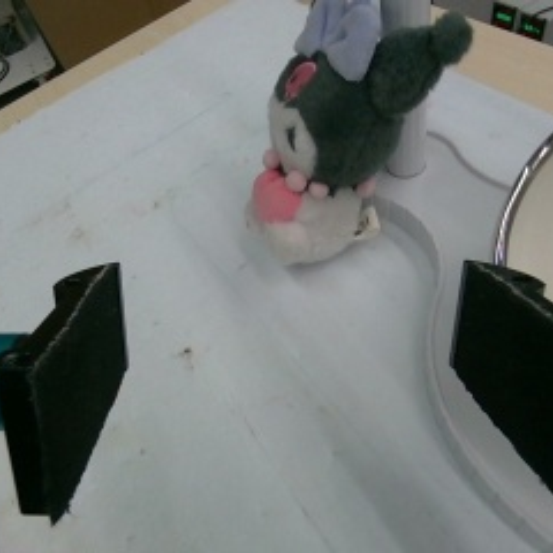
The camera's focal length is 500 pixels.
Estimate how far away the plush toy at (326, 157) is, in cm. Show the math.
Real size ≈ 10.2 cm
Endpoints: (278, 256), (385, 36)
Size in pixels = √((385 - 278)² + (256 - 36)²) = 245 px
Distance from the camera = focal length × real size / size in pixels = 500 × 10.2 / 245 = 20.8 cm
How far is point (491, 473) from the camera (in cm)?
17.4
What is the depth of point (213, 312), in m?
0.26
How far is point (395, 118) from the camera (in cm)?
20.4
